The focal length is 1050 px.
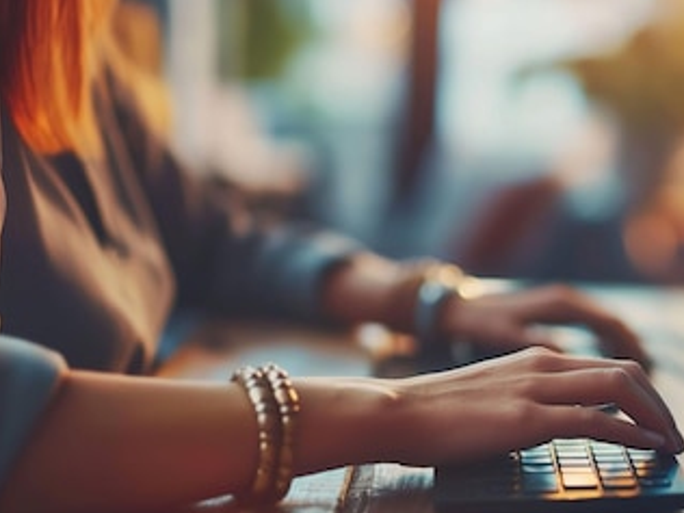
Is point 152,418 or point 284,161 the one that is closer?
point 152,418

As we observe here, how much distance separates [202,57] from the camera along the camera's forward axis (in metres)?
3.38

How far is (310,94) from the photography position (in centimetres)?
443

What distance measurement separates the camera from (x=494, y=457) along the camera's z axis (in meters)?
0.67

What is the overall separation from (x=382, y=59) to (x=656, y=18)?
1372 millimetres

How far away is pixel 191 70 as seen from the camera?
10.6 ft

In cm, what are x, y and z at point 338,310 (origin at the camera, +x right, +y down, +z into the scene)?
(0, 6, 119)

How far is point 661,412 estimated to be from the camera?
2.20ft

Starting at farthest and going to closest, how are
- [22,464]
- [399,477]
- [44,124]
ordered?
[44,124] > [399,477] > [22,464]

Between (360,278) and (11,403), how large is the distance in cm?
65

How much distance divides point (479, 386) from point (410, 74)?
9.39 feet

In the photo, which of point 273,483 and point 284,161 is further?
point 284,161

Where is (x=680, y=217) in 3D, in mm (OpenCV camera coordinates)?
(1087, -126, 3272)

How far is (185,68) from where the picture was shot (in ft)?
10.4

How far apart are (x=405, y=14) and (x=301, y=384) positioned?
295 centimetres

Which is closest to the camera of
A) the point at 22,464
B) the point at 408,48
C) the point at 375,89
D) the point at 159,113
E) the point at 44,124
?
the point at 22,464

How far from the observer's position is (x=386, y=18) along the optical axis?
4226 mm

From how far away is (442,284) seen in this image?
1.12 meters

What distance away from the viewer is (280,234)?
130 cm

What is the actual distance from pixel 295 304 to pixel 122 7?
1.78 m

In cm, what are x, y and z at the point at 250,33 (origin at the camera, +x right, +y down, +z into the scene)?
(-35, -86, 413)

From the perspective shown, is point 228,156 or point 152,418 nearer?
point 152,418

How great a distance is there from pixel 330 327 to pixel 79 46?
17.5 inches
